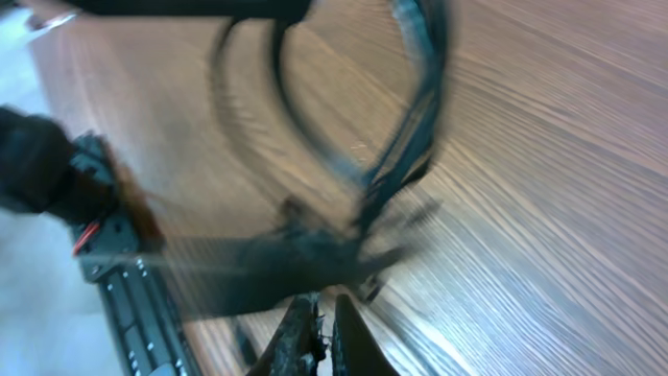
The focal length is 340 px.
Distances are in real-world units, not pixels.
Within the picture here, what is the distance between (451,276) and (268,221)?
0.207 m

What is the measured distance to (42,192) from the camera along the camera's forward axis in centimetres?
32.3

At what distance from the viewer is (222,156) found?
0.459m

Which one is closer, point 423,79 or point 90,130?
point 423,79

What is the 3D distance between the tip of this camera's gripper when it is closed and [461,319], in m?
0.262

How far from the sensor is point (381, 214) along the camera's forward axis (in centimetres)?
37.5

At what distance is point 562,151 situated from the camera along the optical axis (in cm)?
37.0

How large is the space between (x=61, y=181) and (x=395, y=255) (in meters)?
0.350

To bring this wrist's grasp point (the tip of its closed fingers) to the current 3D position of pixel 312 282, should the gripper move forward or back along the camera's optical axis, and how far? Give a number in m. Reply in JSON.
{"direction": "forward", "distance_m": 0.256}

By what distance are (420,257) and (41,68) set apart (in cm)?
79.3

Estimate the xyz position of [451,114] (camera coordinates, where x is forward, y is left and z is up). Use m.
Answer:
(0.421, -0.150, 0.090)

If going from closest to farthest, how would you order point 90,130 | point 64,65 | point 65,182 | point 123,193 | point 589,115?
1. point 65,182
2. point 589,115
3. point 123,193
4. point 90,130
5. point 64,65

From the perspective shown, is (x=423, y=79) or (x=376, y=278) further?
(x=423, y=79)

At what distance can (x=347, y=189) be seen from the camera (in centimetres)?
39.8

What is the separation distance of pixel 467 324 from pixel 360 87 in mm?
322

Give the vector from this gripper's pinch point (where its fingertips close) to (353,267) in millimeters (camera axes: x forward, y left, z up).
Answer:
(257, -23, -50)

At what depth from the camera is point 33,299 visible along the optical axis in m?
0.404

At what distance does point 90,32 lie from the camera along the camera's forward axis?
68.9 cm

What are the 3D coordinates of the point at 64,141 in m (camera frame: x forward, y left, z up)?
(0.341, 0.272, 0.046)

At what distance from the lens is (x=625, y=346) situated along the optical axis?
27.8 cm

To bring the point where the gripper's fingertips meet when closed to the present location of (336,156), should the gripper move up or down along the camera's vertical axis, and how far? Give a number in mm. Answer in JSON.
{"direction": "up", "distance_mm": 72}

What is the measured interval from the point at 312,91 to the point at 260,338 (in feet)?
1.076

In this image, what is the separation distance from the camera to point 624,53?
1.368 ft

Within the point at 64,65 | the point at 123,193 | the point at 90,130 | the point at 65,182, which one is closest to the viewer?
the point at 65,182

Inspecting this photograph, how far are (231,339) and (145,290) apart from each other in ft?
0.360

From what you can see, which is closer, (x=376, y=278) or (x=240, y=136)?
(x=376, y=278)

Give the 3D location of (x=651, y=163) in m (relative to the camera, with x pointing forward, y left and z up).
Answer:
(0.345, -0.330, 0.023)
